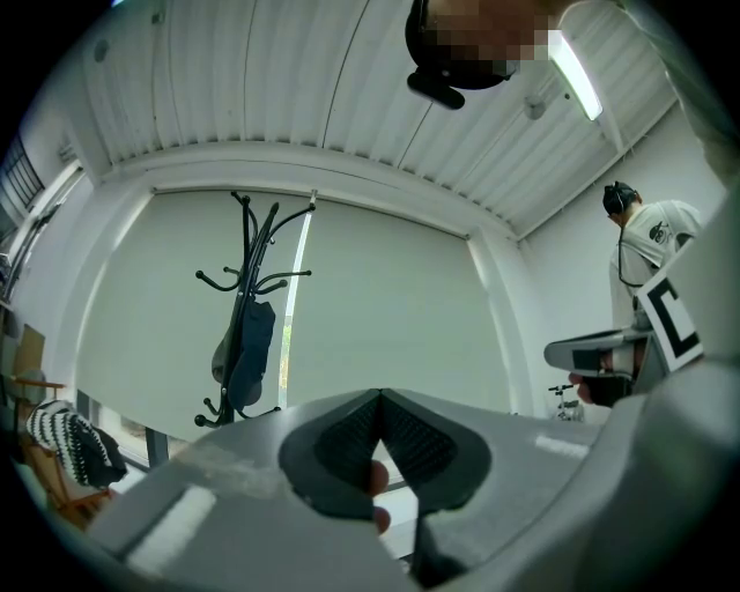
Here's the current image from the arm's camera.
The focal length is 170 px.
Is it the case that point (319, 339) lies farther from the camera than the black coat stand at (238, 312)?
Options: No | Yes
Yes
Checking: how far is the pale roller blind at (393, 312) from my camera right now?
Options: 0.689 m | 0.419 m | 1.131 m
1.131 m
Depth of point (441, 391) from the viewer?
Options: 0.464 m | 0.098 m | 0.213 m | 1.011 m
1.011 m
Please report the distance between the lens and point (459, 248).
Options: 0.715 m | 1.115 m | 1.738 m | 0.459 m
1.738 m
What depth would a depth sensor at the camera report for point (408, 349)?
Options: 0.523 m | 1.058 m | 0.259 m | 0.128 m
1.058 m
